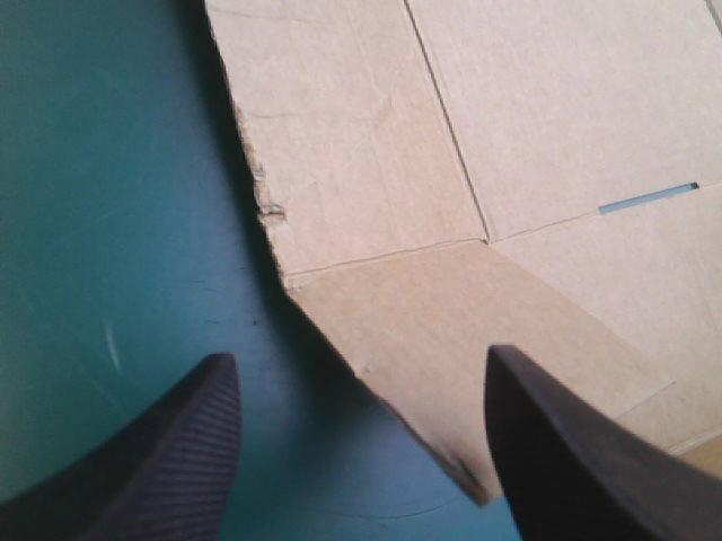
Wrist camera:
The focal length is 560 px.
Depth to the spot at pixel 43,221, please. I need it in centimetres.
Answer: 18.9 centimetres.
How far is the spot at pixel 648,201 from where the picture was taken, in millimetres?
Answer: 252 millimetres.
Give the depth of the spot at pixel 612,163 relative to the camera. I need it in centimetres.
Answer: 25.2 centimetres.
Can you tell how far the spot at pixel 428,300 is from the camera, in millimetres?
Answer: 191 millimetres.
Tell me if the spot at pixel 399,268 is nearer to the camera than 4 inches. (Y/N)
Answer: N.
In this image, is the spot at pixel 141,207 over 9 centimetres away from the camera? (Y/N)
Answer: Y.
